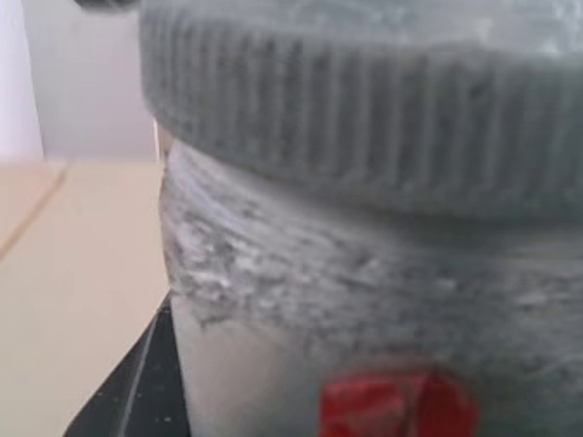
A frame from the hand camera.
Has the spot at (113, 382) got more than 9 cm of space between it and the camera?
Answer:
no
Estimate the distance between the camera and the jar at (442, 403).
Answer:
5.7 cm
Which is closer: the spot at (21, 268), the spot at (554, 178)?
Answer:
the spot at (554, 178)
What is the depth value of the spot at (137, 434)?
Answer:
6.2 cm
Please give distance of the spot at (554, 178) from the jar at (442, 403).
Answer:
2.1 cm
